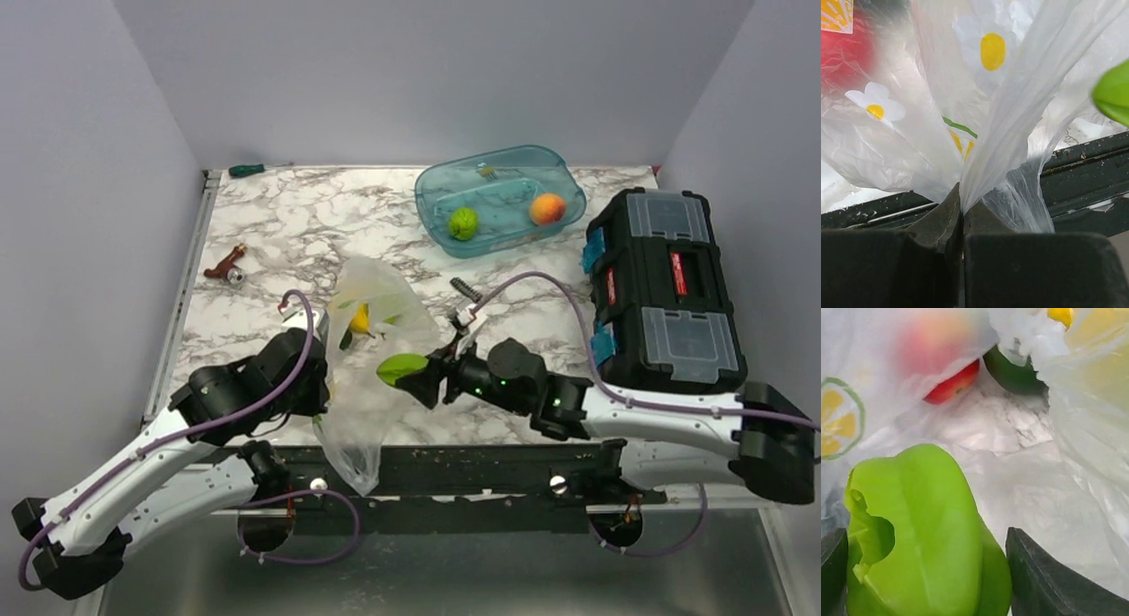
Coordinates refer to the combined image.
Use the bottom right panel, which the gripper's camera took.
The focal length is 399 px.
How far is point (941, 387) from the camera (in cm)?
34.3
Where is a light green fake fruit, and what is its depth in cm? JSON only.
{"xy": [923, 545], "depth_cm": 11.9}
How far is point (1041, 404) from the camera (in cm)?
35.0
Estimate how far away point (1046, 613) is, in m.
0.086
